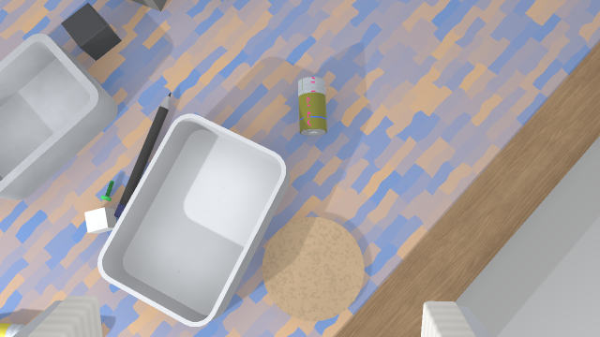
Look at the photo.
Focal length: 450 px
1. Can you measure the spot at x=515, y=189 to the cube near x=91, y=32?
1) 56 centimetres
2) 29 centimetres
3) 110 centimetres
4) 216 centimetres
3)
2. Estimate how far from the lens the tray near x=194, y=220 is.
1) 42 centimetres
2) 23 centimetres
1)
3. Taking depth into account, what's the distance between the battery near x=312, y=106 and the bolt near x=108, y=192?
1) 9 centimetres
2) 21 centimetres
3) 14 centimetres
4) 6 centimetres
2)
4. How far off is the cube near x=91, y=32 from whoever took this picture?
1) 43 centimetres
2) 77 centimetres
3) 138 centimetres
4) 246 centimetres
1)
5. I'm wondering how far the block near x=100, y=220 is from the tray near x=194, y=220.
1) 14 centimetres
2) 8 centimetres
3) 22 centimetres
2)
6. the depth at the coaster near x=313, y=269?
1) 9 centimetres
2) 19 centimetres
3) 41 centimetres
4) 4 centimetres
3)
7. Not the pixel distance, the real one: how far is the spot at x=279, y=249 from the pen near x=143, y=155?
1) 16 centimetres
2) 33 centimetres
1)
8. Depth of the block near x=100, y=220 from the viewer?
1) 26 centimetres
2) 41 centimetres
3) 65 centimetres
2)
